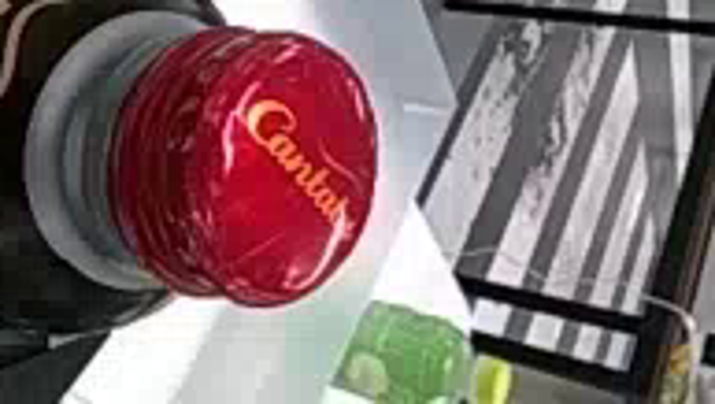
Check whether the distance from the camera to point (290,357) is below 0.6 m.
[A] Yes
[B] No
A

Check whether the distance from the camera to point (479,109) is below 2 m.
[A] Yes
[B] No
B

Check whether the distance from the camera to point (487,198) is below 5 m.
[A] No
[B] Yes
B

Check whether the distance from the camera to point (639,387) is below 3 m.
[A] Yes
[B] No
A

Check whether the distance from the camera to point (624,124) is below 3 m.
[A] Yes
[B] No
B

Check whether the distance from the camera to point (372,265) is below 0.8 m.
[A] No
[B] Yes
B

